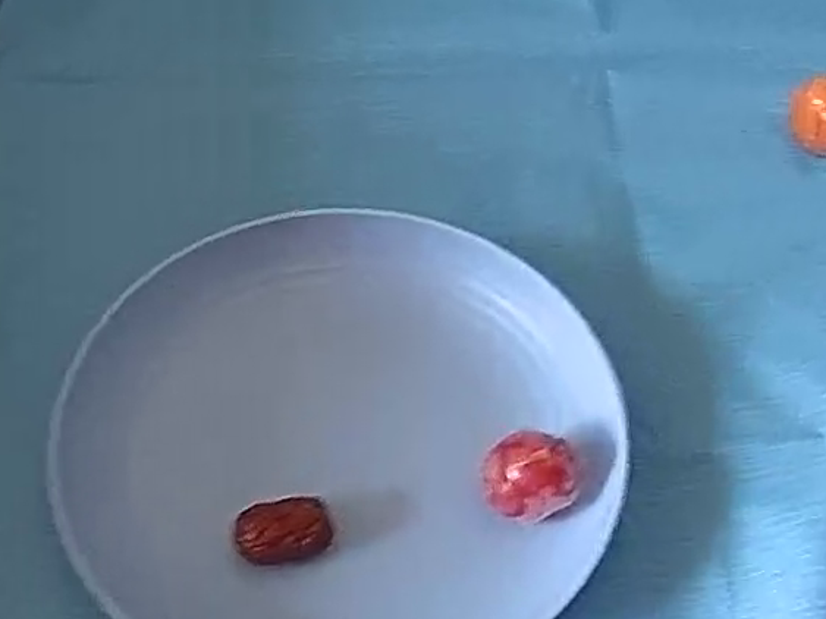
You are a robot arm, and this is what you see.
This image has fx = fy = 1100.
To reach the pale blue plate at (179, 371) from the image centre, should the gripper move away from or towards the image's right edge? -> away from
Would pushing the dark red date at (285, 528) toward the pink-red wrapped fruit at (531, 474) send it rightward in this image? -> yes
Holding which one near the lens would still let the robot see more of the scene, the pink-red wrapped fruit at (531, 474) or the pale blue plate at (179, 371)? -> the pink-red wrapped fruit
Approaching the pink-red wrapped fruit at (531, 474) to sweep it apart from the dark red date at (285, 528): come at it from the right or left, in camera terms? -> left
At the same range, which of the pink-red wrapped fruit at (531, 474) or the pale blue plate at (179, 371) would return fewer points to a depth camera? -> the pink-red wrapped fruit
